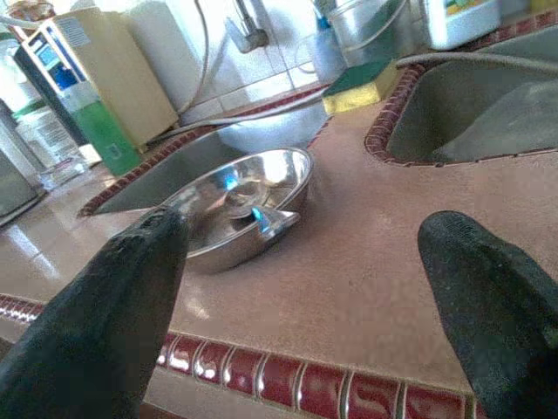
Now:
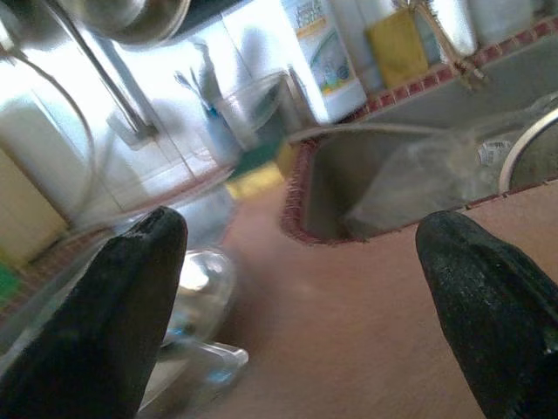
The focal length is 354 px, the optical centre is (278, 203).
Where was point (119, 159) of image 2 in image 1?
[229, 64]
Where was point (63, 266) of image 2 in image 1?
[172, 153]
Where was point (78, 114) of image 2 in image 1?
[198, 12]
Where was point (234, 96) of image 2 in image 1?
[347, 5]
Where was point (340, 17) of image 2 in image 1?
out of view
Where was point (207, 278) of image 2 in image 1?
[287, 174]
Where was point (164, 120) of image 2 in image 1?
[275, 25]
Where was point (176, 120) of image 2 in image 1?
[287, 28]
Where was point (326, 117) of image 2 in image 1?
[444, 40]
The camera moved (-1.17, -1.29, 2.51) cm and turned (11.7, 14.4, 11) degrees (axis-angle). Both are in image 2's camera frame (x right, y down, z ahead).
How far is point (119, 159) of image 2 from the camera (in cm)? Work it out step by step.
Match in image 1: (229, 64)
Lens distortion: small
Without the rotation = (229, 64) rotated by (-11.7, -14.4, -11) degrees = (119, 155)
Shift in y = 155 - 159 = -4 px, too small to triangulate
Estimated depth ≈ 68.0 cm
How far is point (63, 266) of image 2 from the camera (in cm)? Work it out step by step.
Match in image 1: (172, 153)
Lens distortion: small
Without the rotation = (172, 153) rotated by (-11.7, -14.4, -11) degrees = (64, 257)
Shift in y = 257 - 266 = -9 px, too small to triangulate
Estimated depth ≈ 61.1 cm
